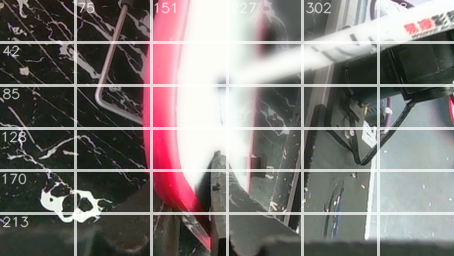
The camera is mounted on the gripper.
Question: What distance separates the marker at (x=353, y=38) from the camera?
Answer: around 12.9 cm

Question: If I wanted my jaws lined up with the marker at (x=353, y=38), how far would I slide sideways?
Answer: right: 5.5 cm

